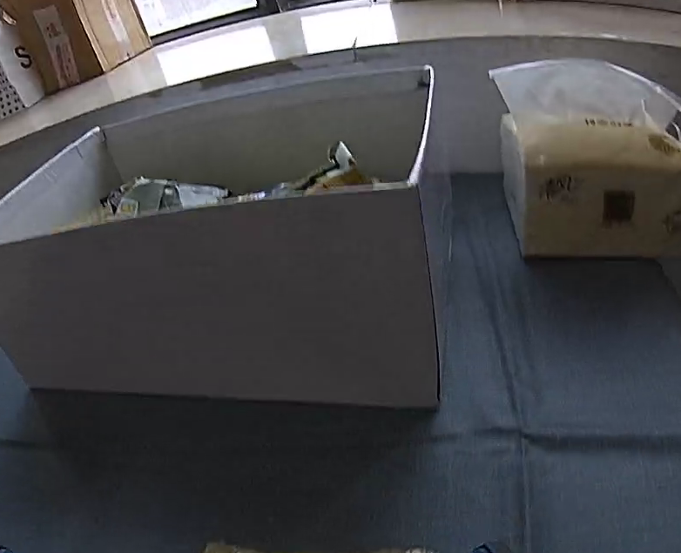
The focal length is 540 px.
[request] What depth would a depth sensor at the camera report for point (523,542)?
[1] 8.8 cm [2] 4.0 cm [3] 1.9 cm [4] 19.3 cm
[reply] 4
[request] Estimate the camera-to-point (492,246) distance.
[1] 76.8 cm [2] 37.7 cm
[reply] 2
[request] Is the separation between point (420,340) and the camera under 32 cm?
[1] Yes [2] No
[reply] 1
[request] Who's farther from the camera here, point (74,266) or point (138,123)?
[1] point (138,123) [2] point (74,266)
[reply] 1
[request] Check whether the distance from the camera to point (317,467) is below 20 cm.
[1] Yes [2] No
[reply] 2
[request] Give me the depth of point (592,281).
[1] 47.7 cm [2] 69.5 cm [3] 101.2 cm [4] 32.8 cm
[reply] 4
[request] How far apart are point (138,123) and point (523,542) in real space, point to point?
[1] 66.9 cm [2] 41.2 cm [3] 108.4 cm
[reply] 2
